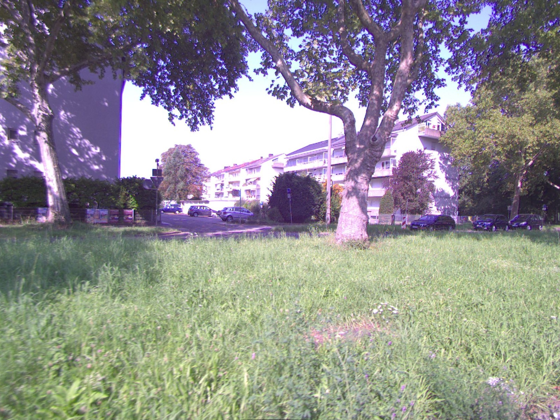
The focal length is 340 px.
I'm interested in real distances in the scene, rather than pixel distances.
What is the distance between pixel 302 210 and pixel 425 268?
81.3ft

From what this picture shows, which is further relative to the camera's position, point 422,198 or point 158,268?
point 422,198

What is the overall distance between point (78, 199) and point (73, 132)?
6701 mm

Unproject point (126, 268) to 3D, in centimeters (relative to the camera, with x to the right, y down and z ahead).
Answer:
(-246, 91, 551)

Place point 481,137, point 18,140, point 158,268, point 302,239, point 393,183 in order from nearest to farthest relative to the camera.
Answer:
point 158,268, point 302,239, point 18,140, point 481,137, point 393,183

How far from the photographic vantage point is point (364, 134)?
31.9 feet

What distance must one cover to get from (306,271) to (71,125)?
26935 mm

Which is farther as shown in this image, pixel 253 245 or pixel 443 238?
pixel 443 238

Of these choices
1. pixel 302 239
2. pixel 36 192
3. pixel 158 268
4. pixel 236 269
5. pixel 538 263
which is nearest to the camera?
pixel 158 268

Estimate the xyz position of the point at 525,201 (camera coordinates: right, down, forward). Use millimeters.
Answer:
(43751, -1400, 61958)

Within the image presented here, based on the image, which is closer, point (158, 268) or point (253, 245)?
point (158, 268)

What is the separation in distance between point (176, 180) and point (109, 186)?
4794cm

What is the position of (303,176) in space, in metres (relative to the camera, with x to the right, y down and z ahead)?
(2.09, -2.89, 30.85)

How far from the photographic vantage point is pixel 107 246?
20.5 feet

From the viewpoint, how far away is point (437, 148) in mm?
51530

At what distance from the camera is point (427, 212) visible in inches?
1999

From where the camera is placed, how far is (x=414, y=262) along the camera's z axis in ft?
21.6

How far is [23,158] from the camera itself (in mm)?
24045

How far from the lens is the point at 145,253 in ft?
19.9

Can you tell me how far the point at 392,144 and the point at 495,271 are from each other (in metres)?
46.4

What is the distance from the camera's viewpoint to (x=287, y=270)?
5350 mm

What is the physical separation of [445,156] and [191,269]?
5493cm

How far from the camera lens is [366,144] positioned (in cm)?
918
